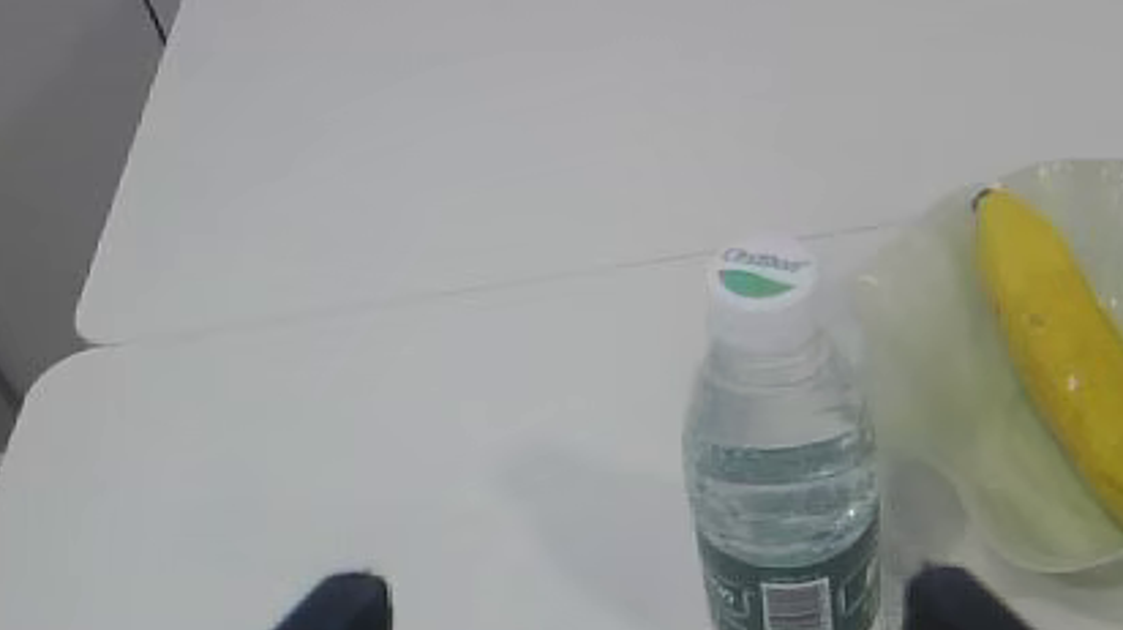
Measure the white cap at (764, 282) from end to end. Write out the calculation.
Physical span ≈ 3.1 cm
Opposite edges: (764, 235), (764, 353)
Apparent span = 353 − 235 = 118 px
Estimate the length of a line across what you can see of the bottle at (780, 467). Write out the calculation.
Physical span ≈ 5.6 cm
Opposite edges: (685, 475), (872, 460)
Apparent span = √((872 − 685)² + (475 − 460)²) = 188 px
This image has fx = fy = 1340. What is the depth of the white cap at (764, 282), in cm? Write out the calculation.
Depth = focal length × physical span / apparent span = 1340 × 3.1 / 118 = 35.2 cm
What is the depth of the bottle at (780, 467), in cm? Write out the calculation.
Depth = focal length × physical span / apparent span = 1340 × 5.6 / 188 = 39.9 cm
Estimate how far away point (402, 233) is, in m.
0.672
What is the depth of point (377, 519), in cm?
54.1
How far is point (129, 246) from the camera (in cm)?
70.0
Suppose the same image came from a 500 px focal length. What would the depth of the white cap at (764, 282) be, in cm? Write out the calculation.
Depth = focal length × physical span / apparent span = 500 × 3.1 / 118 = 13.1 cm
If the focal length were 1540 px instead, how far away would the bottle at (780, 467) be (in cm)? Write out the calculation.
Depth = focal length × physical span / apparent span = 1540 × 5.6 / 188 = 45.9 cm
